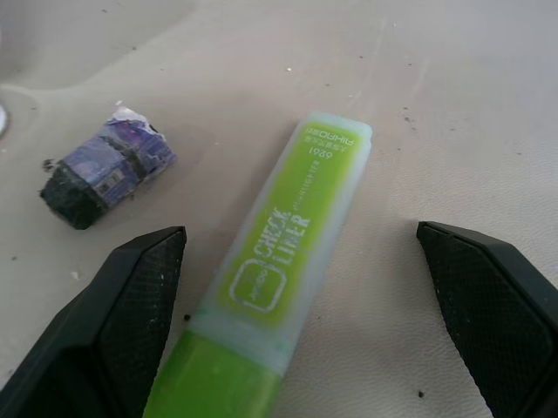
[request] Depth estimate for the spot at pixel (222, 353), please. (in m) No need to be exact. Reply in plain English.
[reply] The camera is separated from the spot at pixel (222, 353) by 0.07m.
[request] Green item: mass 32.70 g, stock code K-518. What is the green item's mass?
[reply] The green item's mass is 32.70 g.
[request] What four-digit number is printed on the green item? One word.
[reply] 1989
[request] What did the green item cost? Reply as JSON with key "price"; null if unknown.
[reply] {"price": null}
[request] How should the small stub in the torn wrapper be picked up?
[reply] Gently, by its wrapped sides
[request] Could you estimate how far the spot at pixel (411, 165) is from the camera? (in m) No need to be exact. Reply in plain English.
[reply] From where the picture was taken, the spot at pixel (411, 165) is about 0.12m away.
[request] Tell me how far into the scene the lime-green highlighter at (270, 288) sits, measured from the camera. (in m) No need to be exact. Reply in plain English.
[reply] The camera depth at the lime-green highlighter at (270, 288) is 0.08m.
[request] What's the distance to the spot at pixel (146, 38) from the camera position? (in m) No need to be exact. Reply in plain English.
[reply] Seen from the camera, the spot at pixel (146, 38) lies at a depth of 0.16m.
